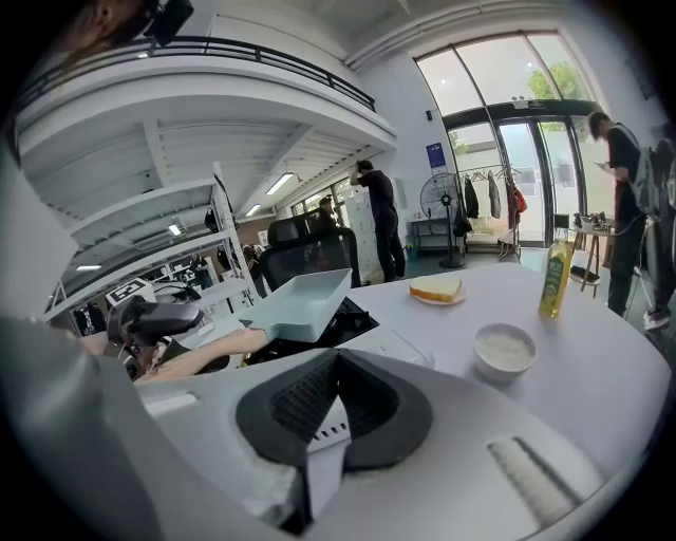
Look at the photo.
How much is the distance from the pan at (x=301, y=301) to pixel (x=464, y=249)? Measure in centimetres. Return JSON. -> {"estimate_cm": 318}
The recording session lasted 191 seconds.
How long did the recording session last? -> The recording session lasted 191 seconds.
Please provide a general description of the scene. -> The photo shows a bright, high-ceilinged indoor workspace viewed through a wide-angle lens, with a gripper holding a slotted utensil in the foreground. A pale table holds several food-related items, and a pale rectangular pan is beside it. People, a clothes rack and tall windows are visible in the background.
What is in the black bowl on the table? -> The bowl is white, and it holds a white substance.
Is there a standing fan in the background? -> Yes, there is.
